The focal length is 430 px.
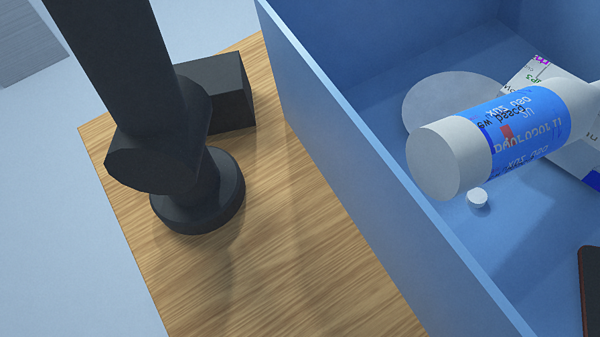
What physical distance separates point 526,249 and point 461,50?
338 millimetres

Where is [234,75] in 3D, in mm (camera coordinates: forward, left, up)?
(616, 94, 132)

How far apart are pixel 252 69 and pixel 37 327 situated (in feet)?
3.663

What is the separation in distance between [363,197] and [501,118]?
0.154 metres

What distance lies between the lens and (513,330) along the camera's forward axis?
27.0cm

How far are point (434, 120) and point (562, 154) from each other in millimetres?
166

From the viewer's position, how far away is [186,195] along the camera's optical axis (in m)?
0.540

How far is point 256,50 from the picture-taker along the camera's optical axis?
76.3 centimetres

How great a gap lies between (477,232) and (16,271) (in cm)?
147.8

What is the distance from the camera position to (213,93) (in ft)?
1.977

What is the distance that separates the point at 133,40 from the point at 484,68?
0.525m

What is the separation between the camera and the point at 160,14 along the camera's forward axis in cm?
208.0

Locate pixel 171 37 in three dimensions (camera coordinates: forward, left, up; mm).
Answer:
(1973, 586, 595)

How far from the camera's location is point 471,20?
69.7 centimetres

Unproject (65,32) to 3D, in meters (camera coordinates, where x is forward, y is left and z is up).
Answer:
(0.335, 0.180, 0.105)

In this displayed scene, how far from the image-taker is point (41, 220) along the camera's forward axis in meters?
1.519

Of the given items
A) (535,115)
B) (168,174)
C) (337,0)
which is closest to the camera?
(535,115)

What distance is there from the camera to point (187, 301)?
1.747 ft

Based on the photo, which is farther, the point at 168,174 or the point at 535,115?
the point at 168,174

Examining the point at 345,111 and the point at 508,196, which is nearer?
the point at 345,111

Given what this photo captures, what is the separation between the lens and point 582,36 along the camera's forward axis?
58.9 centimetres

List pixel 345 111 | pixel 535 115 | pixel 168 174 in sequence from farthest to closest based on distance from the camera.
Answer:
pixel 168 174, pixel 535 115, pixel 345 111

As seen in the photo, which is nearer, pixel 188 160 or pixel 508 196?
pixel 188 160
